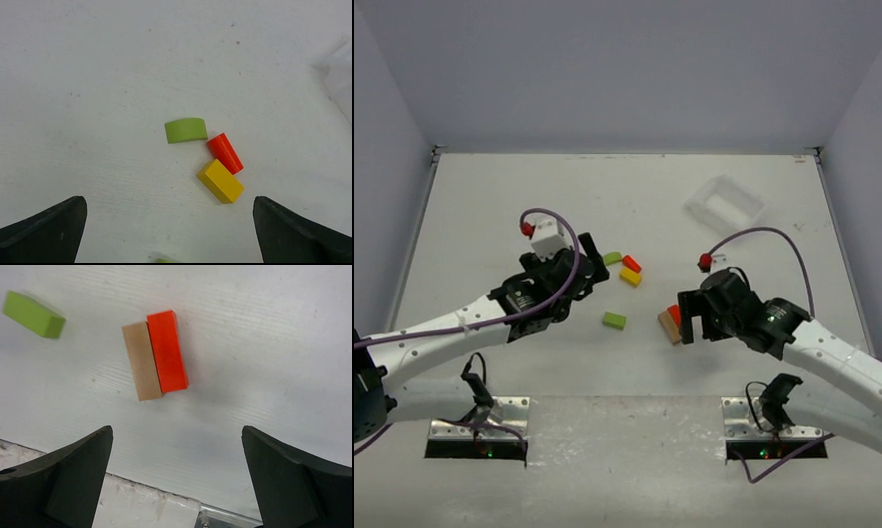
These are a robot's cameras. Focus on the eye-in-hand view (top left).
1. Left or right: where is the curved green block located at (186,129) relative to the jaws?
To bring the tool in line with the curved green block located at (186,129), nudge it right.
2. Left or right: where is the yellow block located at (220,180) relative to the jaws?
To bring the tool in line with the yellow block located at (220,180), nudge it right.
3. Left or right: where is the small red block located at (225,153) relative to the jaws?
To bring the tool in line with the small red block located at (225,153), nudge it right.
